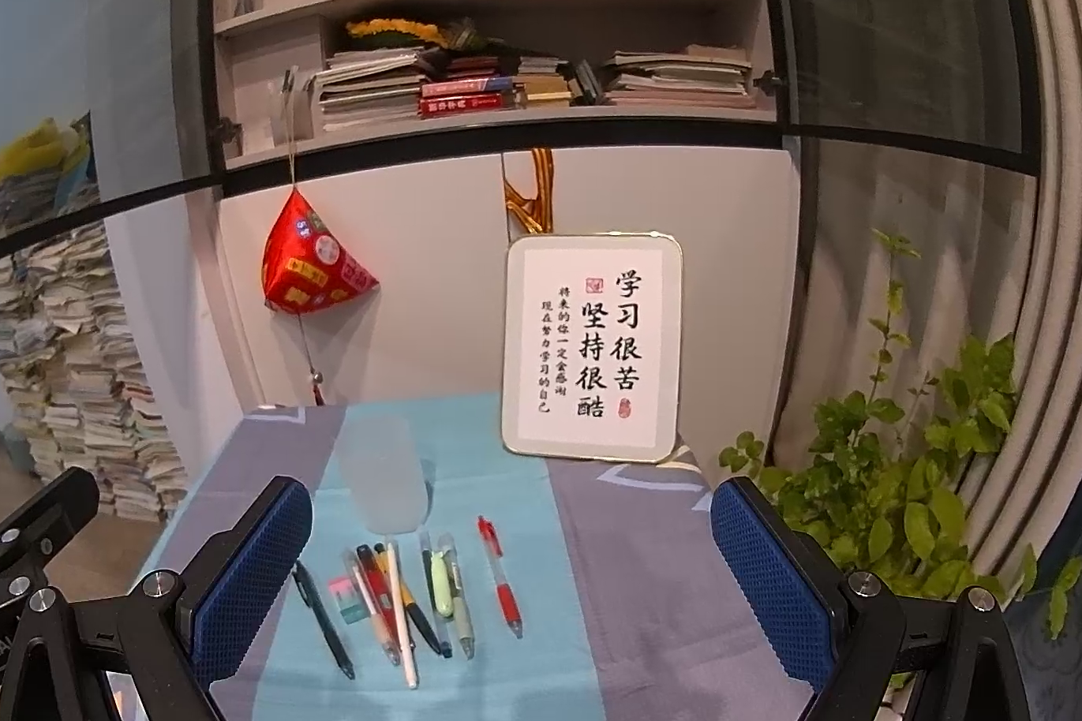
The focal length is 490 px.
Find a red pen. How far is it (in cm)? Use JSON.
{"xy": [501, 583], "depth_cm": 36.6}
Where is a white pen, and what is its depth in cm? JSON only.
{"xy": [401, 613], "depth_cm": 32.8}
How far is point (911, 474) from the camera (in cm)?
45.6
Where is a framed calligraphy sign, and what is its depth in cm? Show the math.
Location: (591, 344)
Edges: (588, 459), (596, 233)
Span in pixels = √((596 − 588)² + (459 − 233)²) = 226 px
Physical span ≈ 24.3 cm
Depth = focal length × physical span / span in pixels = 490 × 24.3 / 226 = 52.7 cm
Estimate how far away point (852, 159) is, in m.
0.66
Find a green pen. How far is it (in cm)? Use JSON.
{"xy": [442, 580], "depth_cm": 35.5}
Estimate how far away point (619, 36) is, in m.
0.88
